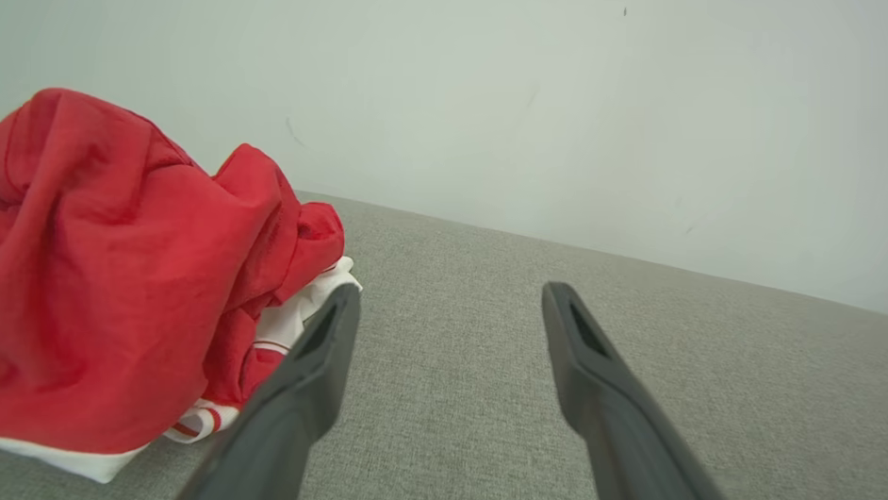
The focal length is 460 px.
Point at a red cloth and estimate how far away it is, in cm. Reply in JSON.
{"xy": [57, 301], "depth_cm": 15.9}
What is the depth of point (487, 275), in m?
0.368
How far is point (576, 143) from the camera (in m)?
0.587
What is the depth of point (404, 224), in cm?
44.2
